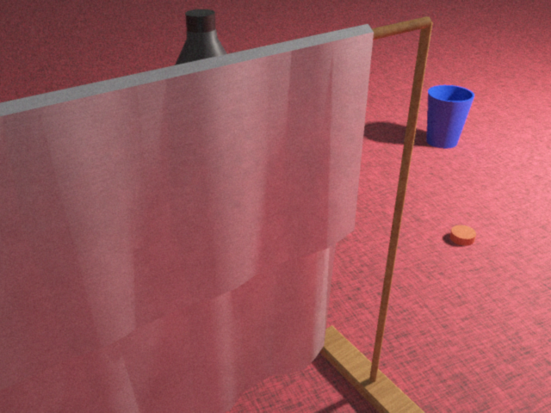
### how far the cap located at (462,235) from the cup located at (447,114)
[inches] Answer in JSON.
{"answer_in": 10.8}

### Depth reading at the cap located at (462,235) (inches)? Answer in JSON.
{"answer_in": 29.3}

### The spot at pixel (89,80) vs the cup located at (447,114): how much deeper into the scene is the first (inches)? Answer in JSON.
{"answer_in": 12.8}

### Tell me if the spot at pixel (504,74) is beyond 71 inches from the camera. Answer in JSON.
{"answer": false}

